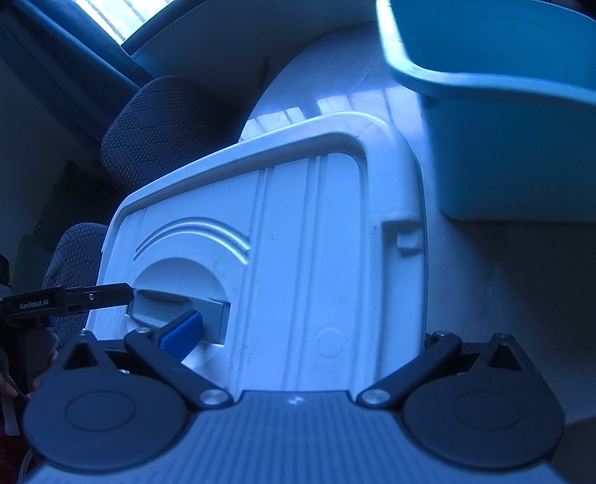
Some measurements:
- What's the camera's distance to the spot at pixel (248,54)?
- About 65.6 cm.
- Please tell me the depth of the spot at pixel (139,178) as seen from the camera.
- About 70.8 cm.
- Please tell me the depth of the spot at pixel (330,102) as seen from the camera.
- About 45.4 cm.
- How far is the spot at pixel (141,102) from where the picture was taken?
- About 71.0 cm.
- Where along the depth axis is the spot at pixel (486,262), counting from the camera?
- About 22.8 cm.
